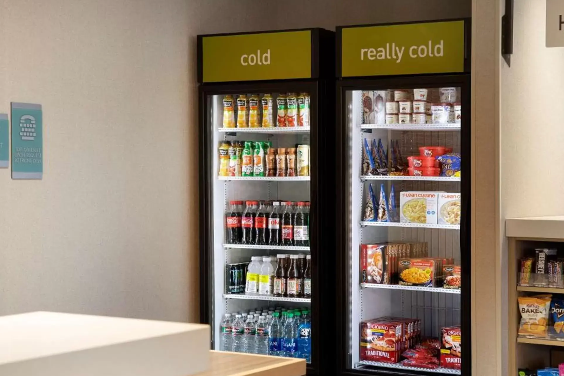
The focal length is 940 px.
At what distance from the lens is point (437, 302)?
5458 millimetres

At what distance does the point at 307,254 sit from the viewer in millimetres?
5564

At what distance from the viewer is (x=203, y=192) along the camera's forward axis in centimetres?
552

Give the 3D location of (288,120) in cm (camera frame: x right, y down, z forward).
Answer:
(4, -39, 536)

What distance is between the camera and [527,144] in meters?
4.89

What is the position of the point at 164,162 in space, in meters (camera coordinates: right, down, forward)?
(-0.67, -0.15, 5.40)

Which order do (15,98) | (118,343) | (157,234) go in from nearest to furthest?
(118,343)
(15,98)
(157,234)

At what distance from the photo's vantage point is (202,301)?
553 cm

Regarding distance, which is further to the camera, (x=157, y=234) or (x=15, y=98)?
(x=157, y=234)

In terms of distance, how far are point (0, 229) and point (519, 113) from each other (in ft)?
8.63

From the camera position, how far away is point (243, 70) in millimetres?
5403

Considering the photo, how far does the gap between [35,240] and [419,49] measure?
2.18m

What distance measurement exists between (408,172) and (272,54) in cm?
102

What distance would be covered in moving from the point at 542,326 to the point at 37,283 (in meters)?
2.49

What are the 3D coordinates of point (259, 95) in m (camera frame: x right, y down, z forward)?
(-0.13, -0.55, 5.56)

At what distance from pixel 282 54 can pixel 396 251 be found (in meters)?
1.29

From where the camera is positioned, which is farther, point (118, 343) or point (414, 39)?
point (414, 39)

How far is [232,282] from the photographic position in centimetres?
563

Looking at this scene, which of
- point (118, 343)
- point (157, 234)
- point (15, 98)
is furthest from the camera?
point (157, 234)

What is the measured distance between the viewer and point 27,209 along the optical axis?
4539 millimetres

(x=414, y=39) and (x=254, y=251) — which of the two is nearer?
(x=414, y=39)

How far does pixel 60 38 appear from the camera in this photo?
15.6 ft

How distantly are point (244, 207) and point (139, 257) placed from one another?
76cm
